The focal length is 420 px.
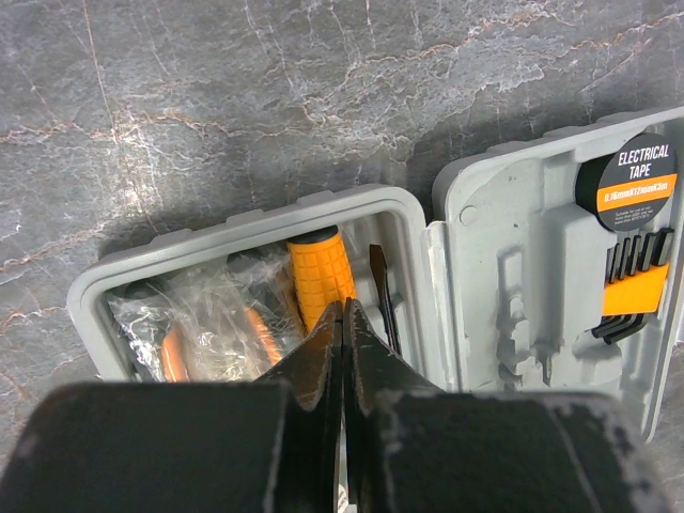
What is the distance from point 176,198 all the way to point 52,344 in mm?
74

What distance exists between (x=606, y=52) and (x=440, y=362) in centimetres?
14.7

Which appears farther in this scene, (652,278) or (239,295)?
(652,278)

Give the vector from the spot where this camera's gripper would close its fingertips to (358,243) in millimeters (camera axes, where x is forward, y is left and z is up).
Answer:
(17, -6, 25)

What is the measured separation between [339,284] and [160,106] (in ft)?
0.271

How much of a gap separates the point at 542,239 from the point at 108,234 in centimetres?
17.7

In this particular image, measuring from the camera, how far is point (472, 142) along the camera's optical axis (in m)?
0.169

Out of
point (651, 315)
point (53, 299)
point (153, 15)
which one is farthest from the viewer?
point (651, 315)

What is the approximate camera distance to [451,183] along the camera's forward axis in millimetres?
159

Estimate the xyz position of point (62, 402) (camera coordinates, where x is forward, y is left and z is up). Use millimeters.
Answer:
(33, 23, -12)

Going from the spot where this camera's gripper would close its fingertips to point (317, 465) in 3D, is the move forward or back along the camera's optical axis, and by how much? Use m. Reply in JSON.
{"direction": "back", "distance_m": 0.094}

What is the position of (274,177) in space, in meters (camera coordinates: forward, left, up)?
(0.153, 0.027, 0.029)

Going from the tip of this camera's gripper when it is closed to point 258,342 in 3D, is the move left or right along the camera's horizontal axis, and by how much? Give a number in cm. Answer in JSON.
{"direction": "left", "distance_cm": 2.9}

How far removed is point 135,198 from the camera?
0.144 metres

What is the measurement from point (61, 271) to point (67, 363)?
0.039m

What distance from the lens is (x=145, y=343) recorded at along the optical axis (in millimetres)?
135

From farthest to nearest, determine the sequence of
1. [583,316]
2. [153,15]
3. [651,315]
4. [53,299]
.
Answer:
[651,315] > [583,316] > [53,299] > [153,15]

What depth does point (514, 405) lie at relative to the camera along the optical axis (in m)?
0.033

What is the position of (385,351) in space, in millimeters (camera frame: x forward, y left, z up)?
(98, -9, -22)

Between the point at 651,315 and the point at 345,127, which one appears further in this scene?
the point at 651,315

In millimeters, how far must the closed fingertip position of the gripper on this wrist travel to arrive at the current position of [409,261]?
32

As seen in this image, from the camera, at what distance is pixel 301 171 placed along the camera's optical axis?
0.509 feet

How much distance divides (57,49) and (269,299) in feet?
0.323

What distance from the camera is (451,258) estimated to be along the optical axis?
7.00 inches

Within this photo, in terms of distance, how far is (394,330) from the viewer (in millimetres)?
172

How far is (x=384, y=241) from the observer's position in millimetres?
164

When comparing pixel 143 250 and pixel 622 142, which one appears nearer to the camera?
pixel 143 250
